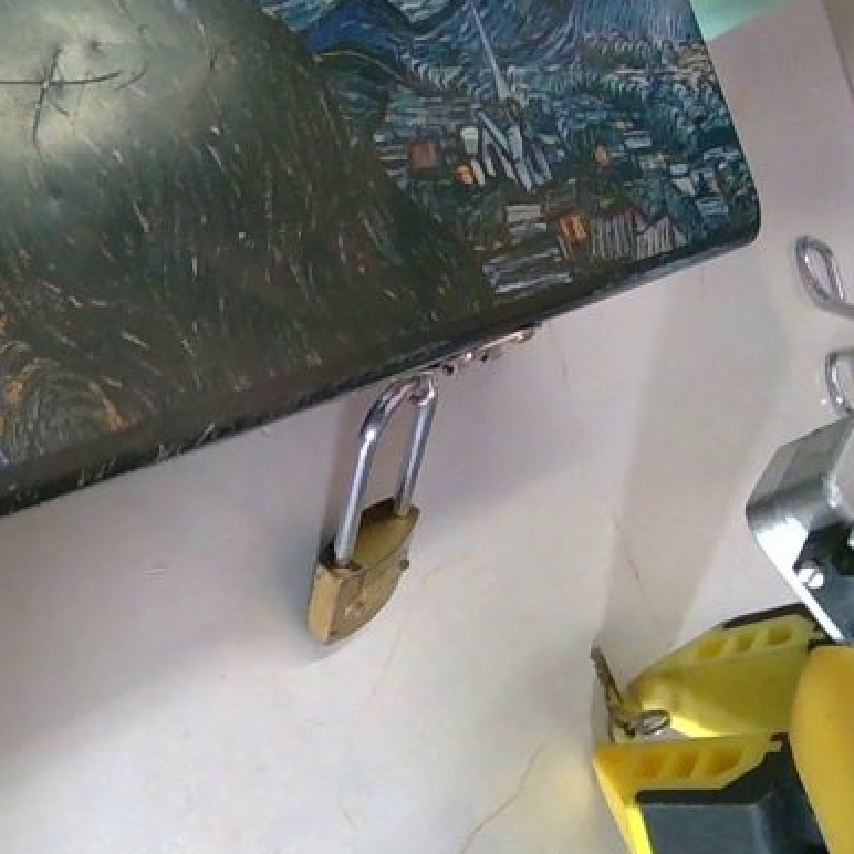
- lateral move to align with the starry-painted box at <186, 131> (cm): left 2.2
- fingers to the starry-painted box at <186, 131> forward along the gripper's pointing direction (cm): 4.5
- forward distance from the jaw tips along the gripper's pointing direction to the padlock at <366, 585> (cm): 9.0
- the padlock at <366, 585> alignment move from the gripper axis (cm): right 0.3; down 5.9
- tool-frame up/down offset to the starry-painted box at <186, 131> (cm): up 5.1
